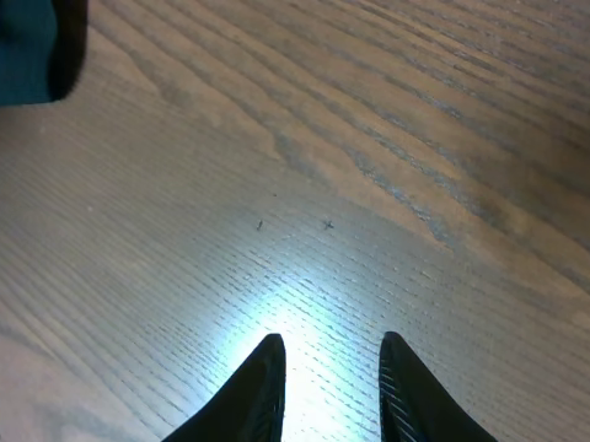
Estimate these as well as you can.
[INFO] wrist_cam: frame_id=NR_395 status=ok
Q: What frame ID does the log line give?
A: NR_395
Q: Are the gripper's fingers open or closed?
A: Open, with a gap between them
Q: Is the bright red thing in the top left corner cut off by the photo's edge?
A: It's cut off, but it's dark teal, not red
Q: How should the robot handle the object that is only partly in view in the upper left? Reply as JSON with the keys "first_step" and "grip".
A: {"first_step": "move the camera until the whole object is in view", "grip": "gentle until it is clear what the object is made of"}
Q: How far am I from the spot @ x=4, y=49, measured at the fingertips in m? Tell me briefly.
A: I estimate 0.291 m.
